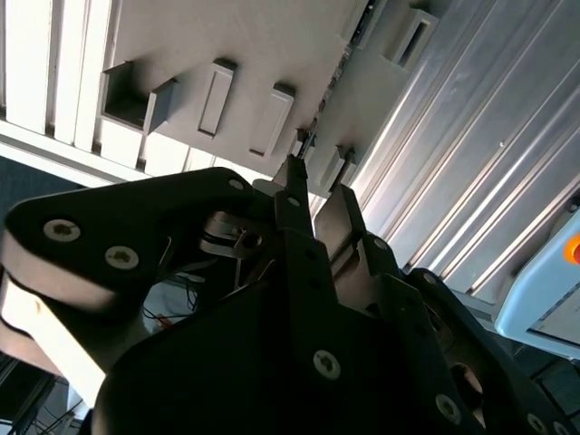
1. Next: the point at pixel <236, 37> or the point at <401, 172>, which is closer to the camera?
The point at pixel <236, 37>.
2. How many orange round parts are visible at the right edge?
One
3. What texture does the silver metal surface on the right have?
Long parallel grooves
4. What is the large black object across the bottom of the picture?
A robot gripper
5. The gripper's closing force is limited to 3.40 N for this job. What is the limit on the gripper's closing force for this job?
The gripper's closing force is limited to 3.40 N.
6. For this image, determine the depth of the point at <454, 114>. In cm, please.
28.4 cm.
